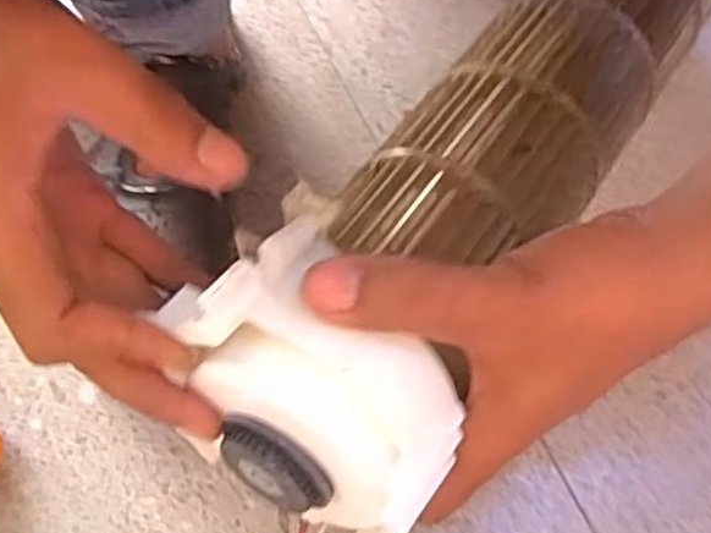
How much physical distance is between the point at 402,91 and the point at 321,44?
68 millimetres

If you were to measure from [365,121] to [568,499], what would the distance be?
27.4cm

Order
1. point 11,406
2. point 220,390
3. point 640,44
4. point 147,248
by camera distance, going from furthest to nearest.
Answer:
point 11,406, point 640,44, point 147,248, point 220,390

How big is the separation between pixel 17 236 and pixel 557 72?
0.235 m

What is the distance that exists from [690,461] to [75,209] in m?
0.366

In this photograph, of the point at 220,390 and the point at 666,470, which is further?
the point at 666,470

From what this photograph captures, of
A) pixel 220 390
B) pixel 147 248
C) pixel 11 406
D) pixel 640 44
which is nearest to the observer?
pixel 220 390

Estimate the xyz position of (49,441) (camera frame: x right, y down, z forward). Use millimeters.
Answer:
(-182, 104, 438)

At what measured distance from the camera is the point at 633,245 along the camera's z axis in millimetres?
273

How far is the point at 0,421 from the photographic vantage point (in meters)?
0.439

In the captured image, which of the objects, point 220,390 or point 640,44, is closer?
point 220,390

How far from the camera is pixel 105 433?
1.450ft

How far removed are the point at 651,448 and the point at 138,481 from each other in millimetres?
296

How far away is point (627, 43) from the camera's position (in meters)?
0.380

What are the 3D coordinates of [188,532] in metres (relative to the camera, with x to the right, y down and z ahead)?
(-0.095, 0.150, 0.421)

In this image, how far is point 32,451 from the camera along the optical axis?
0.434m

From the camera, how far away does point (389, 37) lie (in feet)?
1.893

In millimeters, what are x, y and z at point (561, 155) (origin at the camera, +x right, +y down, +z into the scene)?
(83, -44, 338)

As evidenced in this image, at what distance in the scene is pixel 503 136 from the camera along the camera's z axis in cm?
33.4

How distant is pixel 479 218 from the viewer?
307 millimetres

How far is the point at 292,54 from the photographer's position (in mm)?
565

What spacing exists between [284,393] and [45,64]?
5.09 inches
